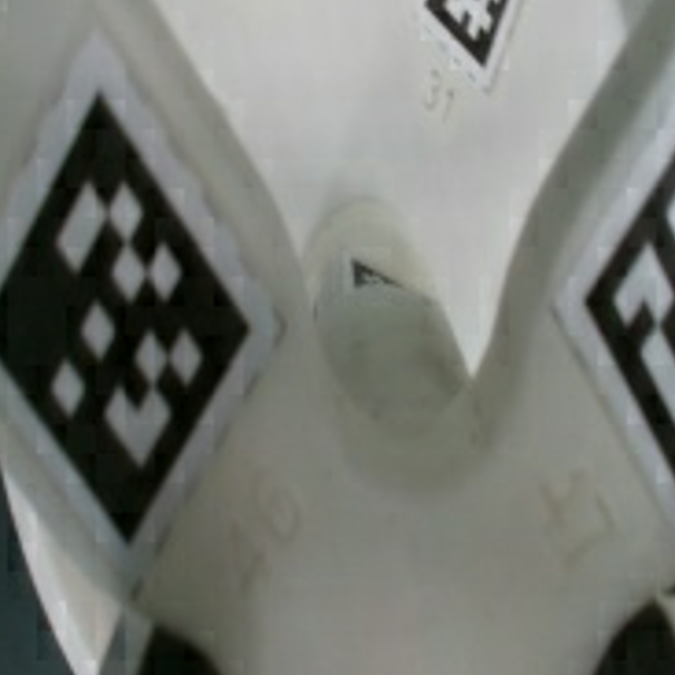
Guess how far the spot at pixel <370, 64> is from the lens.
Roughly 161 mm from the viewpoint.
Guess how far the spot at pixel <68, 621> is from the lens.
Roughly 175 mm from the viewpoint.
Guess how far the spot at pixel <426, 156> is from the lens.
Roughly 166 mm from the viewpoint.
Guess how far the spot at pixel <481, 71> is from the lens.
Roughly 162 mm from the viewpoint.
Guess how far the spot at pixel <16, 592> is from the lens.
Roughly 188 mm from the viewpoint.
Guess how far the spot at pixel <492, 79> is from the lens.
Roughly 163 mm from the viewpoint.
